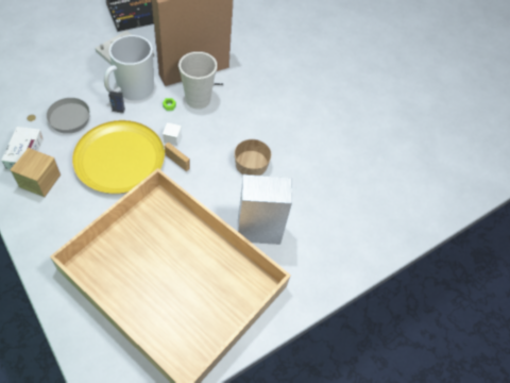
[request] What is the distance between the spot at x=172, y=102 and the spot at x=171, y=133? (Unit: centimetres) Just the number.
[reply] 10
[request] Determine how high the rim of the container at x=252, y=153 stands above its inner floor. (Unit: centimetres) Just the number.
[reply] 3
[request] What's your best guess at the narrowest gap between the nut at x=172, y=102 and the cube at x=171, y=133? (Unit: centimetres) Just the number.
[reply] 6
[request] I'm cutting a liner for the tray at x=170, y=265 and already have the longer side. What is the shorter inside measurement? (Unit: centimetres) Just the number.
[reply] 24
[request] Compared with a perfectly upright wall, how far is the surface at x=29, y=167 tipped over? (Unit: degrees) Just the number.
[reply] 90
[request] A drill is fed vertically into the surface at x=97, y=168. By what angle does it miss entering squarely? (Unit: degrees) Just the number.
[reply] 0
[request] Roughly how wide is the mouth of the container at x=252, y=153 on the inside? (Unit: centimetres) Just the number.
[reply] 7
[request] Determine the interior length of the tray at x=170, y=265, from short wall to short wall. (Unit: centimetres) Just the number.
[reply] 30
